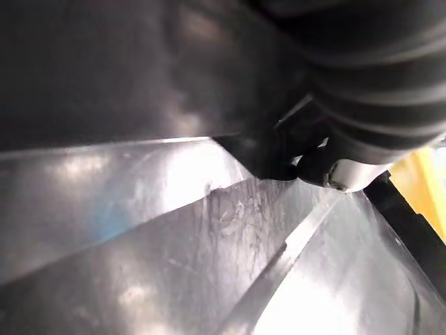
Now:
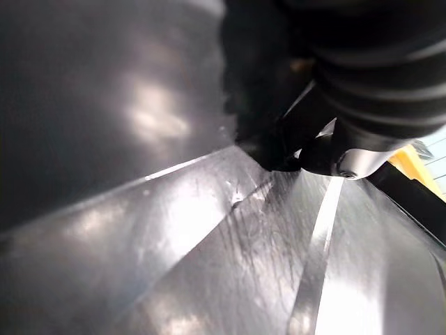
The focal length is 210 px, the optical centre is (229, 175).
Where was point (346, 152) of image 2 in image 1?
on the gripper
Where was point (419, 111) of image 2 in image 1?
on the gripper
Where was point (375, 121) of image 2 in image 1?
on the gripper
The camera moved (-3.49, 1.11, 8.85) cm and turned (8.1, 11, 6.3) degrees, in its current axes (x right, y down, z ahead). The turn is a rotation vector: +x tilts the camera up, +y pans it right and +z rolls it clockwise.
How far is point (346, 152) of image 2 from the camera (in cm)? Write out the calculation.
Same point in image 1: it moves with the camera, so can't triangulate
Depth by eye ≈ 7.5 cm
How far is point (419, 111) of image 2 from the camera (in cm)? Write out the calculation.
Same point in image 1: it moves with the camera, so can't triangulate
Depth by eye ≈ 5.1 cm
